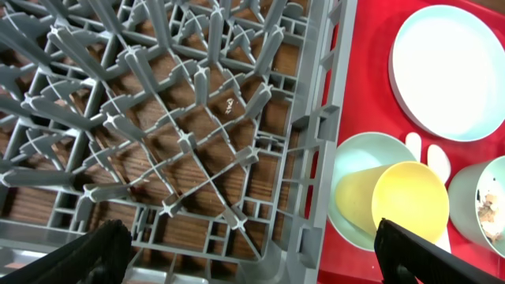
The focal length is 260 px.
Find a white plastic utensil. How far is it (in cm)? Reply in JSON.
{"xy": [439, 162], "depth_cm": 32.2}
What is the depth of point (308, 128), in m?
0.240
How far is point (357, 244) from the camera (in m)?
0.264
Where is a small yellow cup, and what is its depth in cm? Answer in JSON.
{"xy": [397, 192], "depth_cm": 24.3}
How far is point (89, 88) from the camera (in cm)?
26.2
